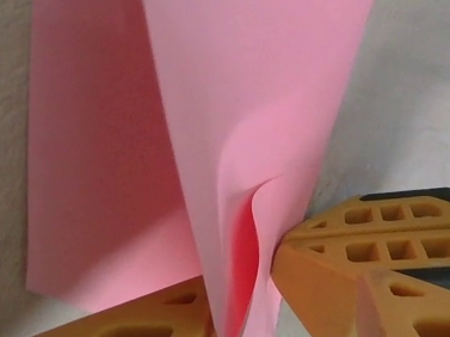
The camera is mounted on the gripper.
Q1. What is the paper at (256, 14)'s position relative to the fingertips, in the tool frame, in metres? No need to be exact. Just the number. Use signs: + is right and up and forward.
A1. [-0.01, 0.05, 0.03]

